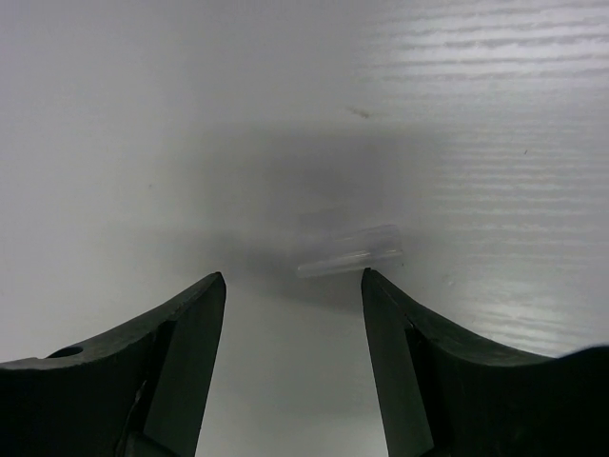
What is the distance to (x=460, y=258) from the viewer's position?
14.1 centimetres

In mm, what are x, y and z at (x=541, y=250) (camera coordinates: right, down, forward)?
(84, 7, 133)

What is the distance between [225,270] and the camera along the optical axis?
0.165m

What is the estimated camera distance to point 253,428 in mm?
185

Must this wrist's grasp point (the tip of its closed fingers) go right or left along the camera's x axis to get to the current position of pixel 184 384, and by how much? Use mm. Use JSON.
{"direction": "left", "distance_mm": 28}

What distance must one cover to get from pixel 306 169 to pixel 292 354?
3.24 inches

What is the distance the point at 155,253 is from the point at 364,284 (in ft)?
0.312

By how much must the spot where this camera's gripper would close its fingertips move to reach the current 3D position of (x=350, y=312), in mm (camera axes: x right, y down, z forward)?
(24, 15, 7)

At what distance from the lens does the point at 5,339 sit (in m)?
0.208

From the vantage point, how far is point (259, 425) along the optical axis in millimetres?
183

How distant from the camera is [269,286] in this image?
0.162 metres

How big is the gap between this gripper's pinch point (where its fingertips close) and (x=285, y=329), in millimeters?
30

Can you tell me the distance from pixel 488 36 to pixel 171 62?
0.375ft

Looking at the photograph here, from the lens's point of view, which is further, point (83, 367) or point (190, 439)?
point (190, 439)

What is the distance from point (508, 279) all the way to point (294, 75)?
109 mm

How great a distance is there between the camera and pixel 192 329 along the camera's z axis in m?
0.107

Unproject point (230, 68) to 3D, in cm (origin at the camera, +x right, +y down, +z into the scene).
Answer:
(-2.8, -6.1, 14.1)

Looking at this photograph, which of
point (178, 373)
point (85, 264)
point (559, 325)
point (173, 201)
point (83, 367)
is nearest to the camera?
point (83, 367)

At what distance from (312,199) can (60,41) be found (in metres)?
0.123

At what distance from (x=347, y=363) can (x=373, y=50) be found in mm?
124

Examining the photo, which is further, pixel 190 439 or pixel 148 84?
pixel 148 84

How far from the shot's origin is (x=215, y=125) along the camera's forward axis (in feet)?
0.487

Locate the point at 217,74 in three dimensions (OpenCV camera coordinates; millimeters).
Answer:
(-34, -60, 143)

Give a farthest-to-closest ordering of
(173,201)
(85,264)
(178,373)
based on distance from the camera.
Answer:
(85,264)
(173,201)
(178,373)

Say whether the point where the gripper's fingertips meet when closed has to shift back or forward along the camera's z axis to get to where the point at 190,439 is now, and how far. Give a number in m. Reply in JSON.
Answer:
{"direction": "back", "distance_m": 0.043}

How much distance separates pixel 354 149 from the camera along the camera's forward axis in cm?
13.9

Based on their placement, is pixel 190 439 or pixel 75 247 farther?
pixel 75 247
